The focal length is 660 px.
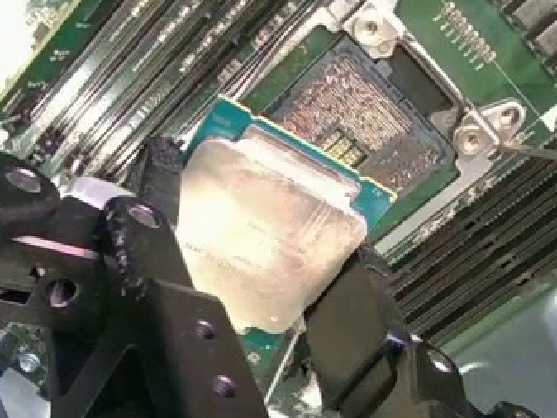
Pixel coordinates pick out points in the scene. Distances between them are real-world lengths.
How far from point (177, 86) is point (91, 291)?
0.340 ft

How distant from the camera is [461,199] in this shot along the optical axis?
0.217 meters

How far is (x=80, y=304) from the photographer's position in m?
0.103

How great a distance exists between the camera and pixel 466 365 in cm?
24.0

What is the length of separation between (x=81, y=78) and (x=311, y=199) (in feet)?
0.294

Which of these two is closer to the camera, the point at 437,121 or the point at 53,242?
the point at 53,242

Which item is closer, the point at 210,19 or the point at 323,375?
the point at 323,375

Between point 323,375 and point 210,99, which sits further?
point 210,99

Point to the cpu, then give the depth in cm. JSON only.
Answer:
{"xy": [270, 238], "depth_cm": 14.4}

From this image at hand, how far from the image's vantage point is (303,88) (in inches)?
7.71

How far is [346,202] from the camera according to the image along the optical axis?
143 millimetres

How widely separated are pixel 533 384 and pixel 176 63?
15.1 centimetres

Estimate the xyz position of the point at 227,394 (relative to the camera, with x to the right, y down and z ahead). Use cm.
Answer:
(-0.6, 2.2, 7.7)

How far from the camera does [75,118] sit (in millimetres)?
196

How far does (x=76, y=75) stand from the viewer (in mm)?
190

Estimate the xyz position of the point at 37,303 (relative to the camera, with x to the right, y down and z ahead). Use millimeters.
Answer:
(-38, 15, 99)

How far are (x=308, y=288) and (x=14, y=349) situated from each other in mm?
141

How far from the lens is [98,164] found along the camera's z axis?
203 millimetres
